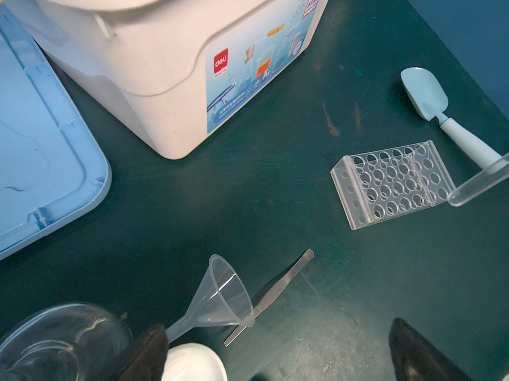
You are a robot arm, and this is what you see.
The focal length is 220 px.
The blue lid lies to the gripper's left.
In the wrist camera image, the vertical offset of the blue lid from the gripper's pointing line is 19 mm up.
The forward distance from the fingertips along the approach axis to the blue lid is 133 mm.
